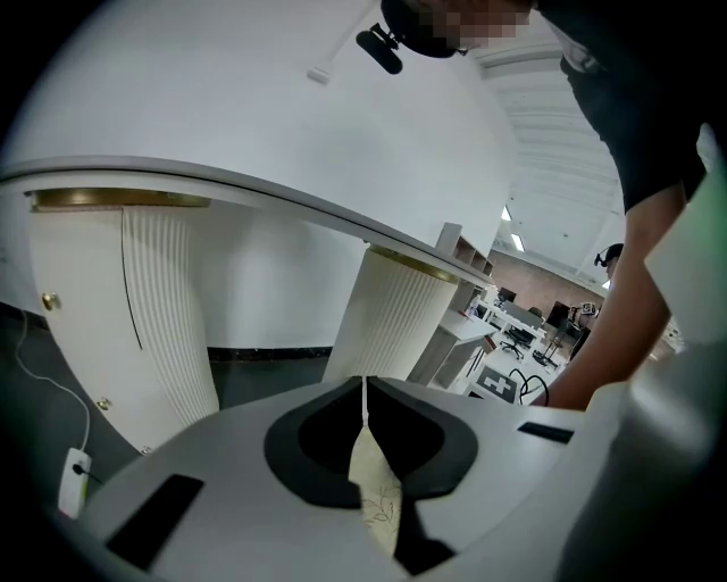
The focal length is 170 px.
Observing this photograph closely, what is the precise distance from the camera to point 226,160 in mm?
394

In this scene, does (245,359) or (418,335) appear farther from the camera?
(245,359)

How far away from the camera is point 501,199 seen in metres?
1.254

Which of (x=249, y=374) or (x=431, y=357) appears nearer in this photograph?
(x=249, y=374)

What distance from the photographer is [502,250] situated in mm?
3674

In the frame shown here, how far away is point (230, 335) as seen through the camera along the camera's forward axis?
2.121 feet

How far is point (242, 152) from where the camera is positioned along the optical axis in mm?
408

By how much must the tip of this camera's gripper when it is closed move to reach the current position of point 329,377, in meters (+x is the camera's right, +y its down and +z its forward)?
(-0.119, 0.238, 0.444)

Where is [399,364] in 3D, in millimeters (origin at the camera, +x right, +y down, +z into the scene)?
(106, 202, 464)

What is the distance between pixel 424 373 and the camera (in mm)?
1167

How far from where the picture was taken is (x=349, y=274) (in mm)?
828

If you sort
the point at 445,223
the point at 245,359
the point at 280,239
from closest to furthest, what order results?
1. the point at 280,239
2. the point at 245,359
3. the point at 445,223

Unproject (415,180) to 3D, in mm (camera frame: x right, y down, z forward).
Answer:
(273, -586, 767)

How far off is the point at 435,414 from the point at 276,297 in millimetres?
748

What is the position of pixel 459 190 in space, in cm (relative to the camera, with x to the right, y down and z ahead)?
(64.3, -68.5, 94.3)

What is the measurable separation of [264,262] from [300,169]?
37.5 centimetres

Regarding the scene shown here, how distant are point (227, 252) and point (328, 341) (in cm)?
67.6

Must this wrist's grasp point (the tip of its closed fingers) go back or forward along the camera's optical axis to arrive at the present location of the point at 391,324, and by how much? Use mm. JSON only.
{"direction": "forward", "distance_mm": 314}

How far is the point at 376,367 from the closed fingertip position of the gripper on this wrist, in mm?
384

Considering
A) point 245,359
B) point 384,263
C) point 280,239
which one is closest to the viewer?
point 384,263

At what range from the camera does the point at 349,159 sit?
23.22 inches

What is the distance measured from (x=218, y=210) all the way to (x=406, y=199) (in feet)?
2.674

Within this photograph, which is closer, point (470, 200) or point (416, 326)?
point (416, 326)

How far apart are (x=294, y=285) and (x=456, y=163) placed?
1.183 m

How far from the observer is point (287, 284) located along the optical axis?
69.7 centimetres

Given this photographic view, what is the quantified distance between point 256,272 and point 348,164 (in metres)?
0.568

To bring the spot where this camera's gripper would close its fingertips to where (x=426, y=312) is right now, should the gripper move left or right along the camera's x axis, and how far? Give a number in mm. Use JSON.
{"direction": "right", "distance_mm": 156}
